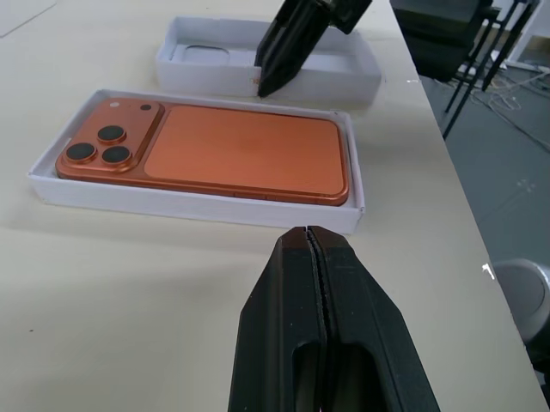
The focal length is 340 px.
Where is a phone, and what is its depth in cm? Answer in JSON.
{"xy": [134, 142], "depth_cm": 19.3}
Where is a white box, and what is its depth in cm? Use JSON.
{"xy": [56, 190], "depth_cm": 18.4}
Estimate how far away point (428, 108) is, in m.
0.298
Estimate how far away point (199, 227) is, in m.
0.194
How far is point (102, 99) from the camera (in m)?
0.230
